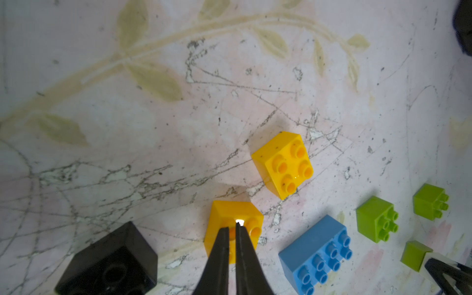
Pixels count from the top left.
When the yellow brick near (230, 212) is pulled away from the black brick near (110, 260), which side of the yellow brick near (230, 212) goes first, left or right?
right
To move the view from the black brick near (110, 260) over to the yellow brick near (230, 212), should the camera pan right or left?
right
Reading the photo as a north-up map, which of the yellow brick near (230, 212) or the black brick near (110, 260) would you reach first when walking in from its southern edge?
the black brick
